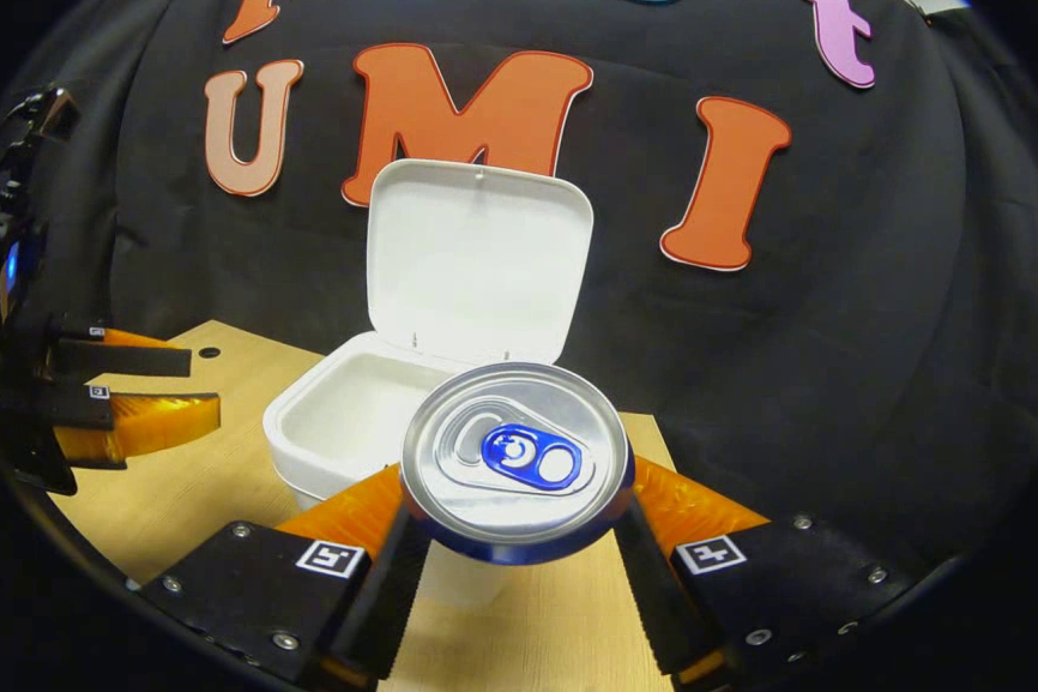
1. If the gripper always grabs whichever remaining object is closest to the camera, would it grab the can at <514, 452> later than the lid at <477, 228>?
no
2. If the photo is rotated 90 degrees clockwise, which ends up farther left: the lid at <477, 228> or the can at <514, 452>?
the can
3. To focus on the can at <514, 452> instead of the lid at <477, 228>, should a photographer set the lens farther or nearer?
nearer
